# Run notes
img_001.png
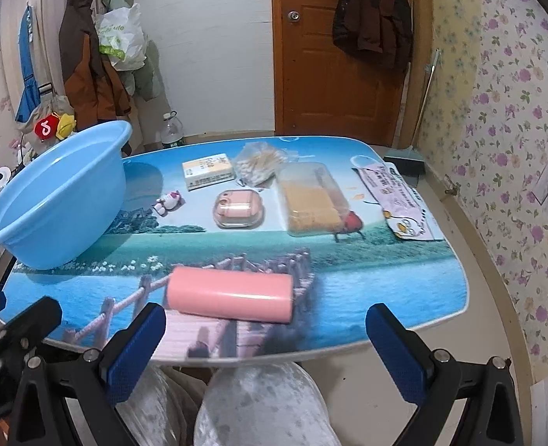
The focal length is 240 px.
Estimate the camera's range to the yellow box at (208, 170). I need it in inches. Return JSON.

{"estimate_in": 11.1}

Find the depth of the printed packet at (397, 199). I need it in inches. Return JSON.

{"estimate_in": 10.2}

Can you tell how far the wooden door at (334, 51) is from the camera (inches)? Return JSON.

{"estimate_in": 46.5}

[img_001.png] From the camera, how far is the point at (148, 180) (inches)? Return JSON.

{"estimate_in": 12.5}

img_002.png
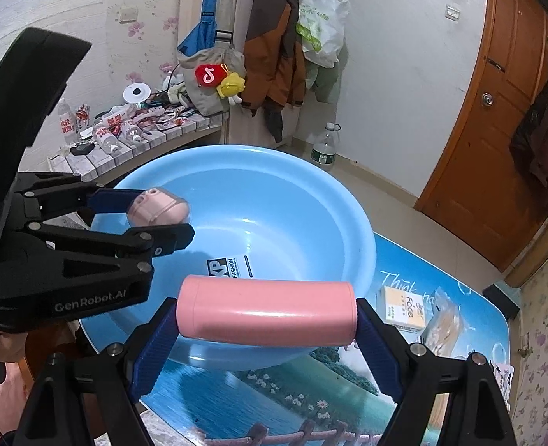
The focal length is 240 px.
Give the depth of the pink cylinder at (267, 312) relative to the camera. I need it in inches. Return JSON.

{"estimate_in": 3.9}

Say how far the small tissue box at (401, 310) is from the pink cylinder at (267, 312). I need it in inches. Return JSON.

{"estimate_in": 8.1}

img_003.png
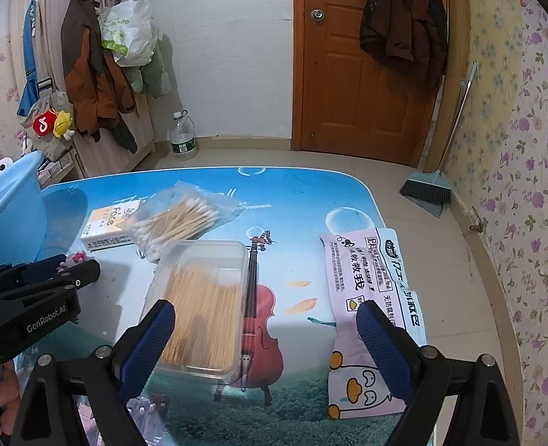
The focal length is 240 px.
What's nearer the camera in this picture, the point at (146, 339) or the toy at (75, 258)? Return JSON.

{"estimate": "point at (146, 339)"}

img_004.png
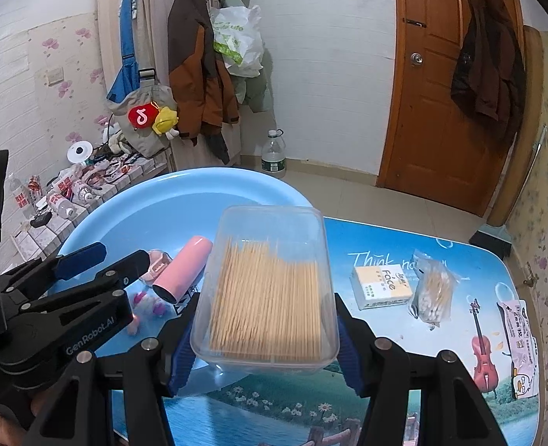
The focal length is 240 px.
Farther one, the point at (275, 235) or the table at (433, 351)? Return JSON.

{"estimate": "table at (433, 351)"}

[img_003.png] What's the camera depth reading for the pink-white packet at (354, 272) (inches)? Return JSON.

{"estimate_in": 6.5}

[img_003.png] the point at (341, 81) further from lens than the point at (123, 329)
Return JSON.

{"estimate": true}

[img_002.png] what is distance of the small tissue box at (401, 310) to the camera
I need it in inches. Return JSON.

{"estimate_in": 9.1}

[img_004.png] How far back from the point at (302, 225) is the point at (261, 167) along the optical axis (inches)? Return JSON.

{"estimate_in": 59.7}

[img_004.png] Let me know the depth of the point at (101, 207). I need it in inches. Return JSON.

{"estimate_in": 8.9}

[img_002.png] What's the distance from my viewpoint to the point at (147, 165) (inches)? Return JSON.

{"estimate_in": 9.4}

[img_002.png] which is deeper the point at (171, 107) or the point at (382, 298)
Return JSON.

{"estimate": "point at (171, 107)"}

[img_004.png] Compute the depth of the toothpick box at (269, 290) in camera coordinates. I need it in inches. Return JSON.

{"estimate_in": 4.4}

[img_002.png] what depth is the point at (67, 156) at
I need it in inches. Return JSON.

{"estimate_in": 25.9}

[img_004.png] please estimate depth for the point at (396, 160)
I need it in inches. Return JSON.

{"estimate_in": 53.1}

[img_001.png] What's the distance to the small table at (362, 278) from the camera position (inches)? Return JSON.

{"estimate_in": 7.5}

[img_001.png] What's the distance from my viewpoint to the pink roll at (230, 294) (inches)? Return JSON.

{"estimate_in": 5.9}

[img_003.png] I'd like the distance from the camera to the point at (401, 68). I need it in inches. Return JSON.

{"estimate_in": 37.0}

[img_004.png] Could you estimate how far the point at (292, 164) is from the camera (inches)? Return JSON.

{"estimate_in": 64.4}

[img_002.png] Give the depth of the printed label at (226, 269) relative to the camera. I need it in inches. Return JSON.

{"estimate_in": 10.4}

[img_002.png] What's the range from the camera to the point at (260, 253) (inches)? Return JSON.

{"estimate_in": 11.3}

